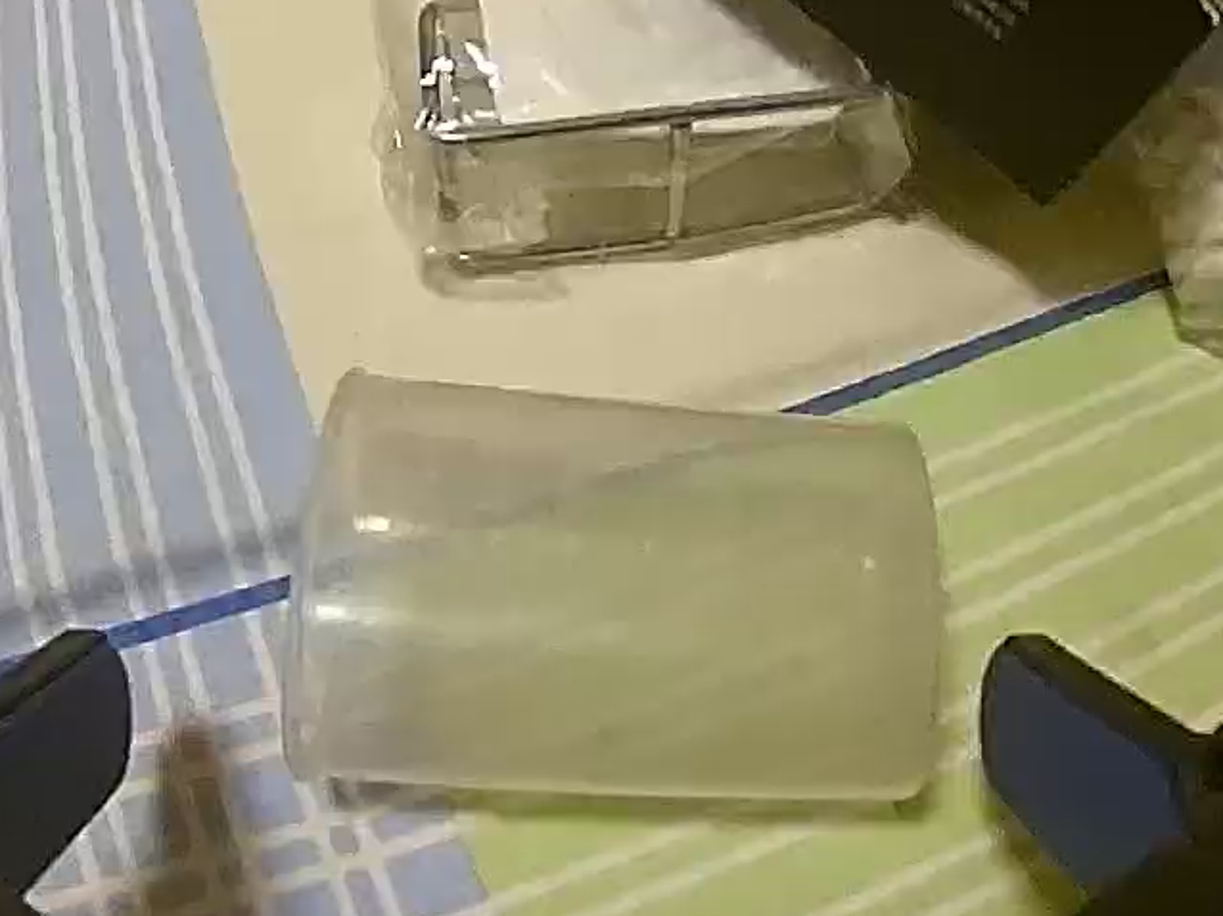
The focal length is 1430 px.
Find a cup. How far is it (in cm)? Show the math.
Position in the image: (616, 591)
Endpoints: (291, 579), (947, 627)
Size in the image = sqrt((947 - 291)^2 + (627 - 579)^2) = 658 px
Physical size: about 7.5 cm
Distance = focal length * physical size / size in the image = 1430 * 7.5 / 658 = 16.3 cm
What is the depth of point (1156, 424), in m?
0.195
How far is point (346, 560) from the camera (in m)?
0.157
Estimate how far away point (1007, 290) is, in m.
0.211
